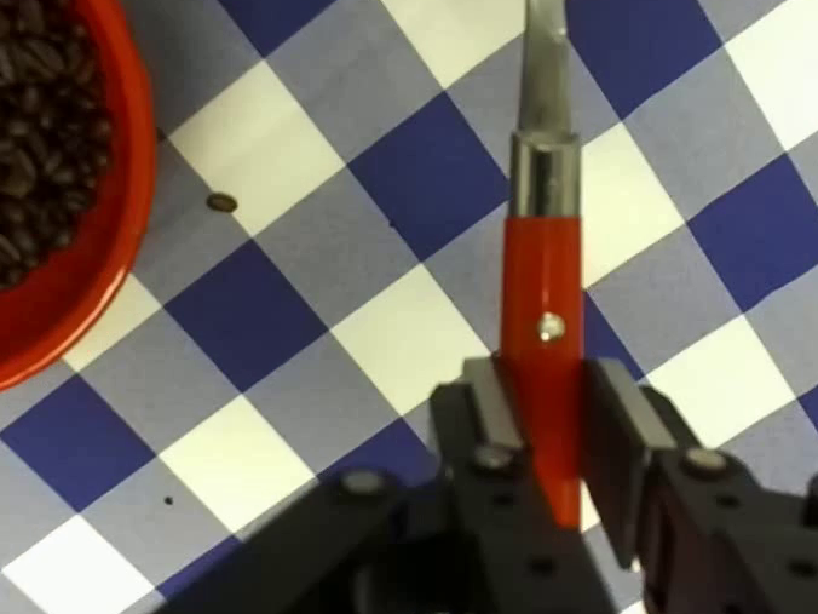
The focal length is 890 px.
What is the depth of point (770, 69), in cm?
29.0
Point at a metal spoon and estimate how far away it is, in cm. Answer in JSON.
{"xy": [541, 337], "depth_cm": 15.9}
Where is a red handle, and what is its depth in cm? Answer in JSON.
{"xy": [541, 276], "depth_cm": 16.0}
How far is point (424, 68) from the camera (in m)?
0.283
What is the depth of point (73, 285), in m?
0.274
